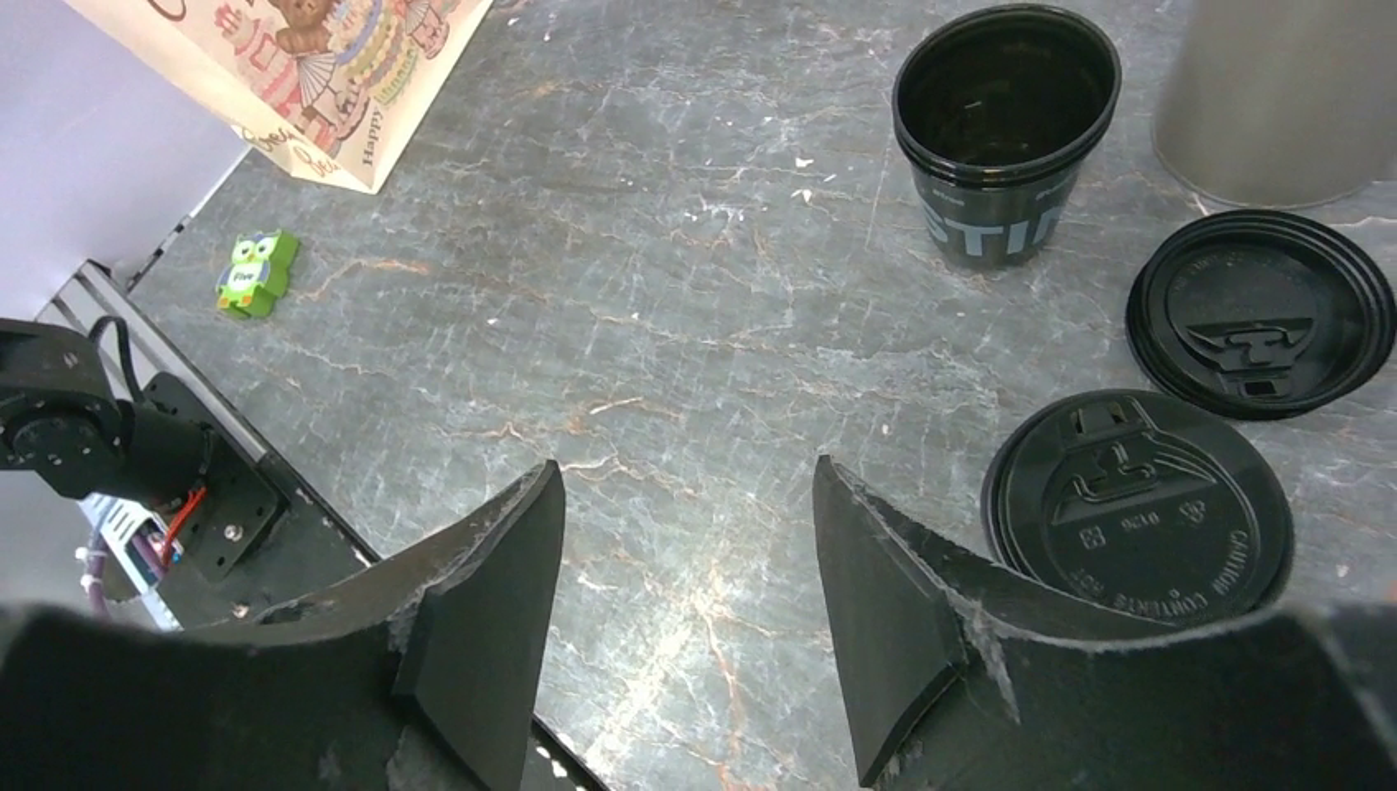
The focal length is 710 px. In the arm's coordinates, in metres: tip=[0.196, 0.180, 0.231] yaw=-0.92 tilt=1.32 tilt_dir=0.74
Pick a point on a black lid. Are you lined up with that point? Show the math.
Black lid: at (1259, 308)
Spot straight below the gripper: (839, 610)
Gap right in the picture ≈ 0.196 m
Gap up in the picture ≈ 0.116 m
Picture right, in the arm's axes = (cos(yaw), sin(yaw)) = (cos(-0.92), sin(-0.92)) = (0.606, -0.796)
Picture up, in the arm's axes = (-sin(yaw), cos(yaw)) = (0.796, 0.606)
Move = gap right * picture right + gap up * picture up = 0.196 * (0.606, -0.796) + 0.116 * (0.796, 0.606) = (0.211, -0.086) m
Target = tip + move = (0.196, 0.180) + (0.211, -0.086) = (0.407, 0.094) m
Length of the move = sqrt(0.211^2 + (-0.086)^2) = 0.228 m
Lined up (within 0.02 m)? 0.228 >= 0.02, so no
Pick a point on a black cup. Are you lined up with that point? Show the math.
Black cup: at (1005, 89)
Spot straight below the gripper: (839, 610)
Gap right in the picture ≈ 0.107 m
Gap up in the picture ≈ 0.223 m
Picture right, in the arm's axes = (cos(yaw), sin(yaw)) = (cos(-0.92), sin(-0.92)) = (0.606, -0.796)
Picture up, in the arm's axes = (-sin(yaw), cos(yaw)) = (0.796, 0.606)
Move = gap right * picture right + gap up * picture up = 0.107 * (0.606, -0.796) + 0.223 * (0.796, 0.606) = (0.242, 0.050) m
Target = tip + move = (0.196, 0.180) + (0.242, 0.050) = (0.438, 0.230) m
Length of the move = sqrt(0.242^2 + 0.050^2) = 0.247 m
Lined up (within 0.02 m)? 0.247 >= 0.02, so no
